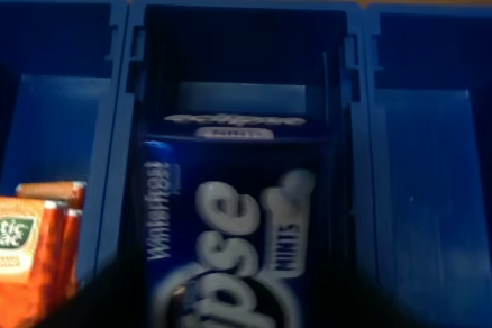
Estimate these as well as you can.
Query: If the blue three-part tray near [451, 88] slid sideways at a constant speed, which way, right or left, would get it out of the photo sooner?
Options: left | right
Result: right
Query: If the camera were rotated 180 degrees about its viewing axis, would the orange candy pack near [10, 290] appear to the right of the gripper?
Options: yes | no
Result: yes
